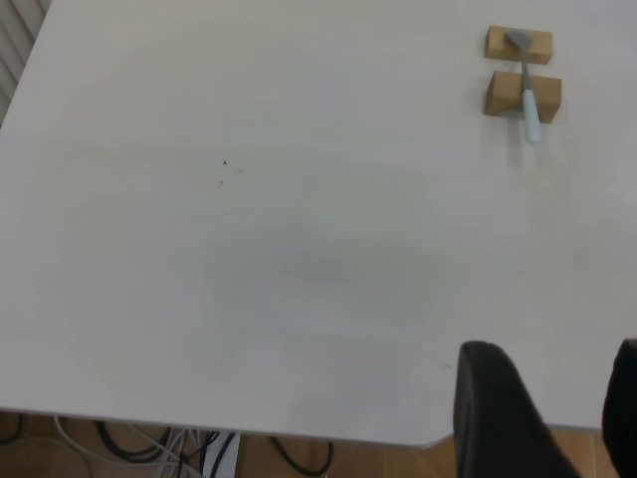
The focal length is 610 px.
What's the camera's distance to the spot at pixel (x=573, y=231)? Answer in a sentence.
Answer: The scene depth at the spot at pixel (x=573, y=231) is 524 mm.
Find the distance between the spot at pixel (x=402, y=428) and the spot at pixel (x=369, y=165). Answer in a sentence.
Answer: Going straight from the spot at pixel (x=402, y=428) to the spot at pixel (x=369, y=165) covers 235 mm.
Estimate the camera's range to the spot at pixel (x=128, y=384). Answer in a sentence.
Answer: Along the camera's viewing axis, the spot at pixel (x=128, y=384) is 468 mm out.
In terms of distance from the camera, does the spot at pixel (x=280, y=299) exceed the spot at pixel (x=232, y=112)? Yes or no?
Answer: No.
